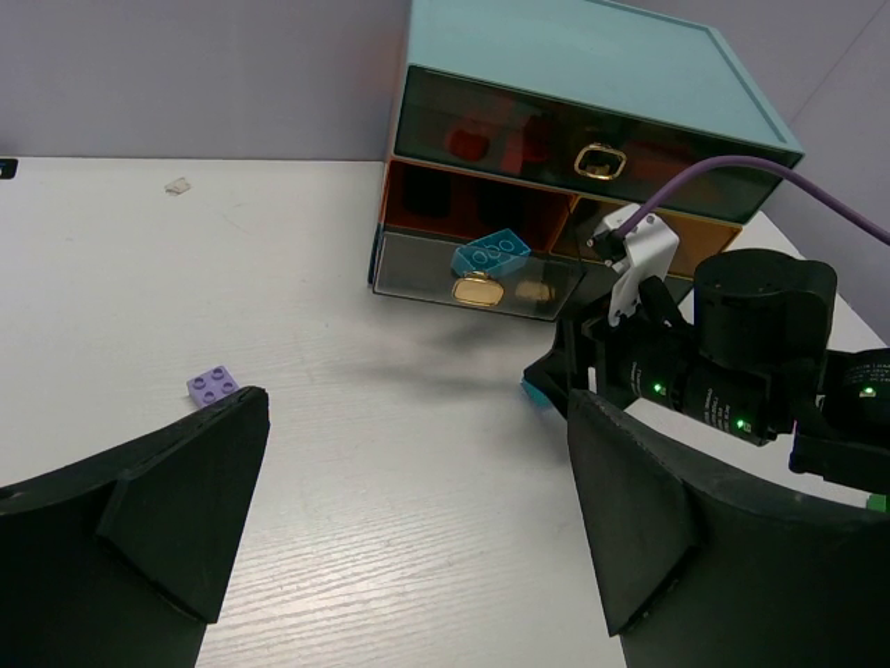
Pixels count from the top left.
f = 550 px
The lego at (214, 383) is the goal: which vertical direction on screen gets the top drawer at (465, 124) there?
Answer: down
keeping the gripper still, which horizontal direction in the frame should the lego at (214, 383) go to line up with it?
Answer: right
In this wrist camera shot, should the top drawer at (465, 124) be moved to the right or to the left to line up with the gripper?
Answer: left
